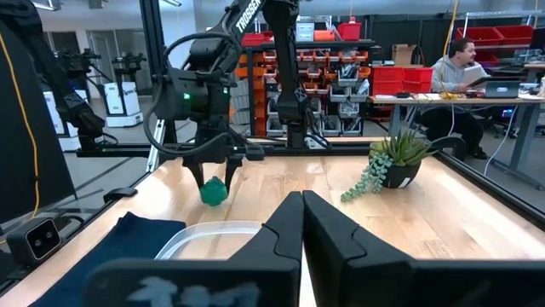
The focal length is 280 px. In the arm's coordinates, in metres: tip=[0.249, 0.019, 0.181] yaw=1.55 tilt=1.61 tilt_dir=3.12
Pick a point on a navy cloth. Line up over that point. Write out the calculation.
Navy cloth: at (139, 235)
Going straight down, the gripper lands: below the picture
Offset right in the picture ≈ -0.206 m
Offset up in the picture ≈ 0.235 m
Picture right, in the arm's axes = (cos(yaw), sin(yaw)) = (cos(1.55), sin(1.55)) = (0.021, 1.000)
Picture up, in the arm's axes = (-sin(yaw), cos(yaw)) = (-1.000, 0.021)
Move = offset right * picture right + offset up * picture up = -0.206 * (0.021, 1.000) + 0.235 * (-1.000, 0.021) = (-0.239, -0.201) m
Target = tip + move = (0.249, 0.019) + (-0.239, -0.201) = (0.010, -0.182) m
Length of the move = sqrt((-0.239)^2 + (-0.201)^2) = 0.312 m
Lined up before the move (within 0.02 m)? 0.312 >= 0.02, so no
